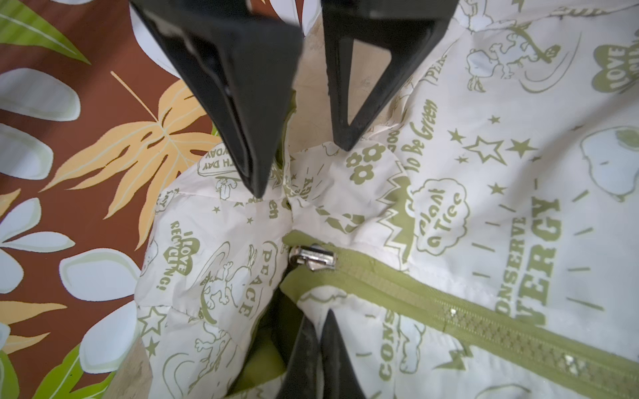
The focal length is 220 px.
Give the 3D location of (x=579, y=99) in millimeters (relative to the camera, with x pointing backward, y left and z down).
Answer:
(-135, -158, -55)

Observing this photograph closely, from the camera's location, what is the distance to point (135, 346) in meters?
0.287

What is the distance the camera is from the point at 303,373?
0.063 meters

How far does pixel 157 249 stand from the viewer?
0.705 ft

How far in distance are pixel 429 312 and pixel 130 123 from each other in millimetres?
370

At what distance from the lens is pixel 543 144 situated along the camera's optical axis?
0.425 ft

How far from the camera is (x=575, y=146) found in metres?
0.113

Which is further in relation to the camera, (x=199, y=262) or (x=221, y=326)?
(x=199, y=262)

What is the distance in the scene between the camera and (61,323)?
270 millimetres

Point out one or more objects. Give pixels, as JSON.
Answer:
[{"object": "silver slider", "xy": [313, 258]}]

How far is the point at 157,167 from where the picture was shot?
31.5 cm

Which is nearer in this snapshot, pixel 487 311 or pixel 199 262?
pixel 487 311

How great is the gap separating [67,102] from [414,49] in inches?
13.73

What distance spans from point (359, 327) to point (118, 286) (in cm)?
36.2

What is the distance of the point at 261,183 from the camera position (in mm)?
98

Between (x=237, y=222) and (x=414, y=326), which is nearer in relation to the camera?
(x=414, y=326)

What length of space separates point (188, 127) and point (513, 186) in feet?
1.245

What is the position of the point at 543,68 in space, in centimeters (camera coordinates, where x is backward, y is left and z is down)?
(-15.7, -15.9, -8.5)
